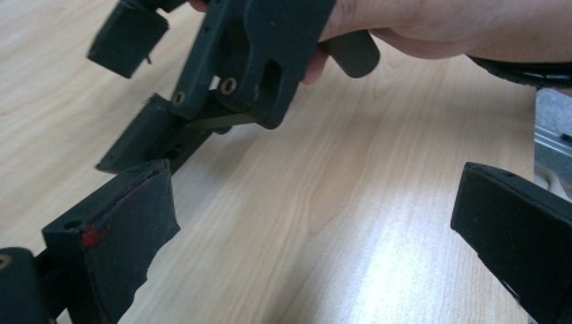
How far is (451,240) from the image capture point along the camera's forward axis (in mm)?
181

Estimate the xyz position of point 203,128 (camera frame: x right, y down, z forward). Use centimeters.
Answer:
(-2.9, -1.2, 10.2)

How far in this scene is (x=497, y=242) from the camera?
7.6 centimetres

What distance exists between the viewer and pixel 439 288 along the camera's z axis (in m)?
0.165

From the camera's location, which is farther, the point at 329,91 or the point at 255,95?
the point at 329,91

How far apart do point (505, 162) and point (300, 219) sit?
0.164 metres

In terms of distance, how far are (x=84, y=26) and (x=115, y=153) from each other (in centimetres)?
22.2

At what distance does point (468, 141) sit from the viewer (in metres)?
0.225

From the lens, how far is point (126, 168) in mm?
106

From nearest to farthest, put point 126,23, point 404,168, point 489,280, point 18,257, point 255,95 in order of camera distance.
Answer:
point 18,257 → point 255,95 → point 126,23 → point 489,280 → point 404,168

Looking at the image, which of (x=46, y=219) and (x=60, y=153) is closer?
(x=46, y=219)

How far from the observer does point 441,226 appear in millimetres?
185

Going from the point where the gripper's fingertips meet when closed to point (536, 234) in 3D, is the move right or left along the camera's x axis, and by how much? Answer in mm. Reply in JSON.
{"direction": "right", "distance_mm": 47}

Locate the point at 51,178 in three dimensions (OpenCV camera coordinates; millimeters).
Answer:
(-143, 10, 177)

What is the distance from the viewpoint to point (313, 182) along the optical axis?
19.3cm

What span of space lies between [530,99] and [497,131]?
0.063 m

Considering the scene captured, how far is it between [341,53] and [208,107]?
103mm

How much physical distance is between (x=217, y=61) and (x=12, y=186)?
0.167 meters

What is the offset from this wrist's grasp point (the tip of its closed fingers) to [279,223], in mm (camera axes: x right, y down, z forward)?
(-13, 29, 63)

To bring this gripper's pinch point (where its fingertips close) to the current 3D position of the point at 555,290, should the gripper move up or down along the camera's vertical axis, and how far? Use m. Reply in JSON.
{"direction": "down", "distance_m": 0.020}

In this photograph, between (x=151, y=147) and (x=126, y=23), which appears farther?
(x=126, y=23)

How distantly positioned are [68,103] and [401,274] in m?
0.250

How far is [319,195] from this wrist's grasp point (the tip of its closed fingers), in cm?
7.8

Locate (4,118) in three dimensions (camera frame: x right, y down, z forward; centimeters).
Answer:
(-19.1, -3.0, 19.7)

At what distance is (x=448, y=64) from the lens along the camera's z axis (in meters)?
0.274

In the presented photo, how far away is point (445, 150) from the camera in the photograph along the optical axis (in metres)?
0.218

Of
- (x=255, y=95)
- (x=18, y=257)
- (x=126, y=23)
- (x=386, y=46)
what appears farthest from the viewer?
(x=386, y=46)
